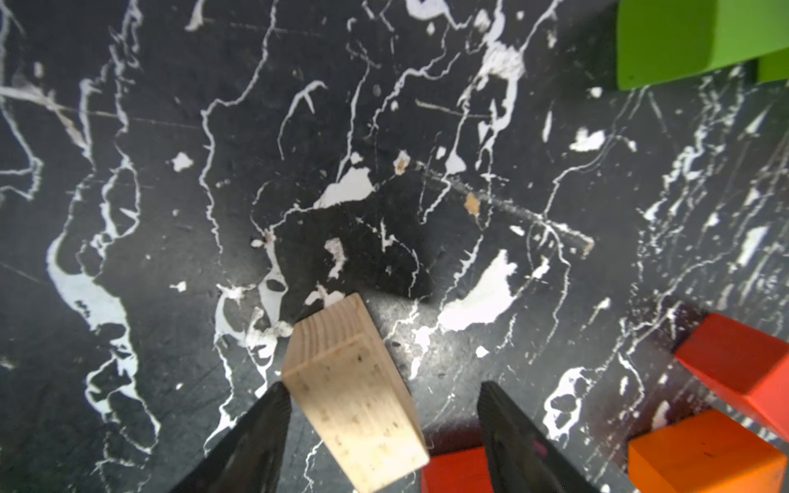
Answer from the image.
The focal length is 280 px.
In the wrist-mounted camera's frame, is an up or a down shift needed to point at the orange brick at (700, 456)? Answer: Down.
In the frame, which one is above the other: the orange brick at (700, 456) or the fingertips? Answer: The fingertips.
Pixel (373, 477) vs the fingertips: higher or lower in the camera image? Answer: Lower.
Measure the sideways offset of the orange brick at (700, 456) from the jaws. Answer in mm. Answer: 165 millimetres to the right.
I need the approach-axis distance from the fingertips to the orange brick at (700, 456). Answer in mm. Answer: Approximately 20 millimetres.
